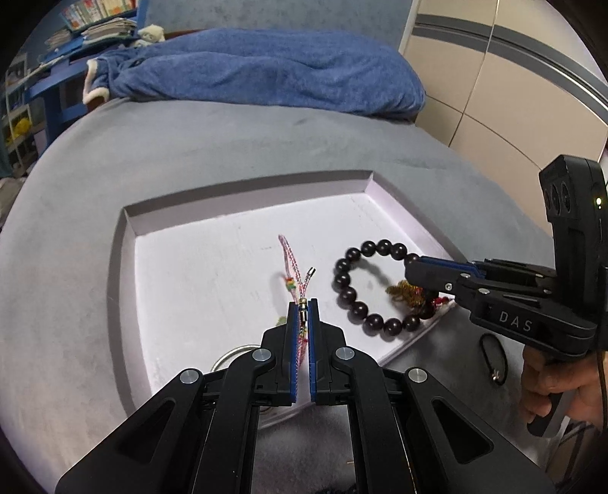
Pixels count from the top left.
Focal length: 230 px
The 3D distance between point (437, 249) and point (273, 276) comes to 18 cm.
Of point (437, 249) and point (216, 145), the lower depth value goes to point (437, 249).
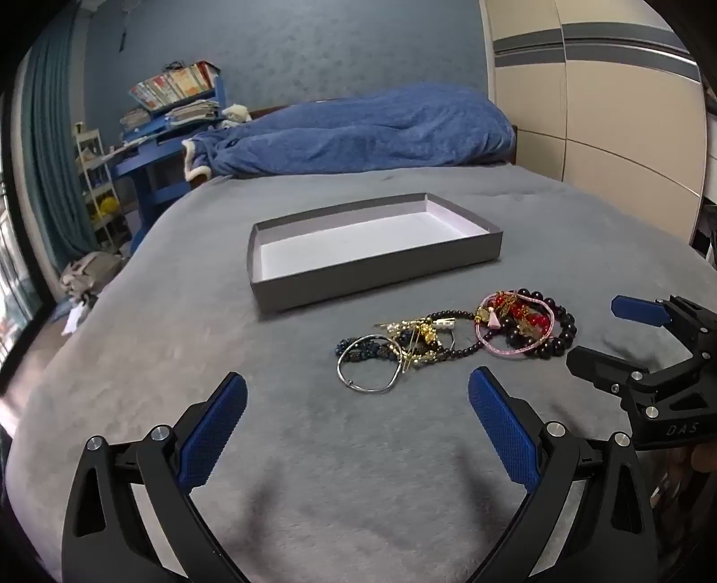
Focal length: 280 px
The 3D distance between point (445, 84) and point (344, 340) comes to 146 cm.
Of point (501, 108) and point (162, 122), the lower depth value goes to point (162, 122).
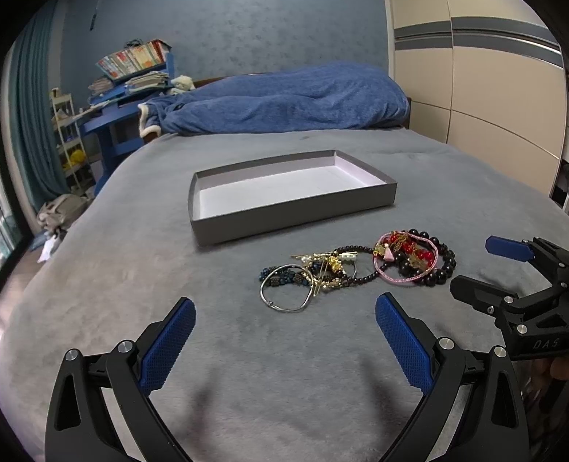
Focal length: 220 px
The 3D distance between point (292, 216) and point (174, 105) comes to 111 cm.
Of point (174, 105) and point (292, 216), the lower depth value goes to point (292, 216).
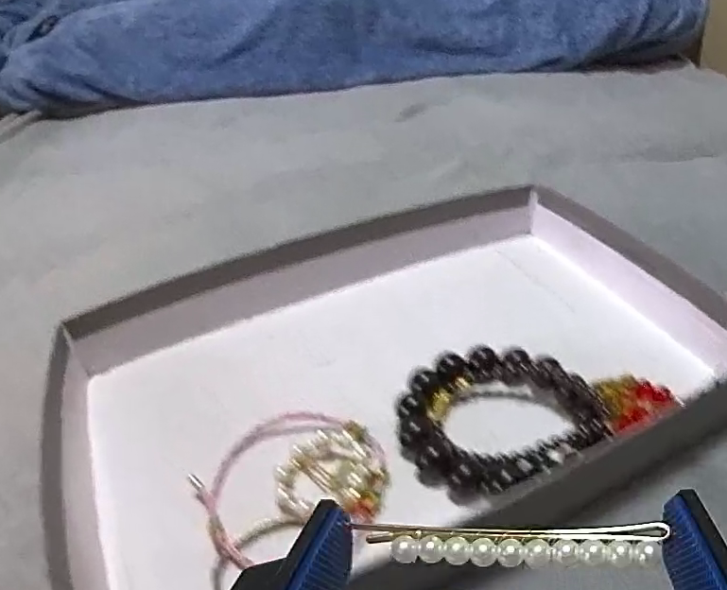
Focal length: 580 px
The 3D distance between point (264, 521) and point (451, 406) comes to 9 cm.
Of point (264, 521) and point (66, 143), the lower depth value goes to point (264, 521).
